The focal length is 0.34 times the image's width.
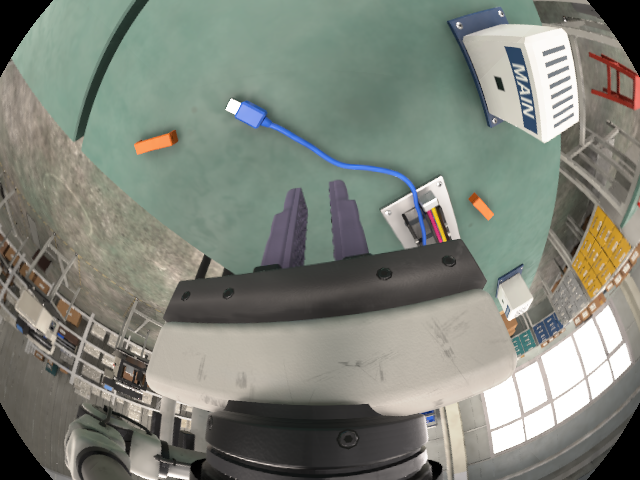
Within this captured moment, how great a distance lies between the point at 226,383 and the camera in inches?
1.66

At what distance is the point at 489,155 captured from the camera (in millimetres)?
201

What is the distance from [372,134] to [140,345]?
7096mm

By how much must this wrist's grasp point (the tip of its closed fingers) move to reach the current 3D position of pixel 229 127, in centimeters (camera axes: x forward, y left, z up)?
(3.4, 8.9, 8.2)

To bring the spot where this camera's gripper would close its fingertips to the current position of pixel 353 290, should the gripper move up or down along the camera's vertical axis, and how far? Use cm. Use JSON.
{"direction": "down", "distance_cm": 4.5}

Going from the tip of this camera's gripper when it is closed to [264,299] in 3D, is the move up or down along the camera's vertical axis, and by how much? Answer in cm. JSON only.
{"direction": "down", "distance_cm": 4.9}

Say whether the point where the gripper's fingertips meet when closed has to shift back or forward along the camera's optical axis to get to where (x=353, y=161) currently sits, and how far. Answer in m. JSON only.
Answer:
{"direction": "forward", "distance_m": 0.068}

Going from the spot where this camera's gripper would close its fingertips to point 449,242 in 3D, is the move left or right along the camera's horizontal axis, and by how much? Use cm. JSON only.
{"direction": "right", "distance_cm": 4.4}

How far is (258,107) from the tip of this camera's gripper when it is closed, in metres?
0.108

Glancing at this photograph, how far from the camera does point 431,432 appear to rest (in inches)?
123.77

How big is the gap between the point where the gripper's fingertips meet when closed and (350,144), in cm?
9.1

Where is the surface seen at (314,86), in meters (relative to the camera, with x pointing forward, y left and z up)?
(0.162, 0.005, 0.139)

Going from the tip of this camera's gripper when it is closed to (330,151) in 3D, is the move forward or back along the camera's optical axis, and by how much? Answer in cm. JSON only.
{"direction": "forward", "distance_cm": 5.9}

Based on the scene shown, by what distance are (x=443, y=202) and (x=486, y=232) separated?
0.467ft

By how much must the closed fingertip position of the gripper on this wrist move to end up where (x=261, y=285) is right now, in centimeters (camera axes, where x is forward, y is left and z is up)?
(-8.3, 1.7, -4.5)

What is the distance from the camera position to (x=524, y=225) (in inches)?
11.27

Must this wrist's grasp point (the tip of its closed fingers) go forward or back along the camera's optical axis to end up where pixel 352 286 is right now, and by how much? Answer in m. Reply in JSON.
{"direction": "back", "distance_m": 0.091}

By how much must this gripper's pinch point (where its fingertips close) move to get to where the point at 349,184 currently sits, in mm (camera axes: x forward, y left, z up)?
(87, -35, 32)

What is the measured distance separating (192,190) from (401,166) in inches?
9.82

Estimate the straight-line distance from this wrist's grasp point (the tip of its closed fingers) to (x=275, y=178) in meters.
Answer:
0.099
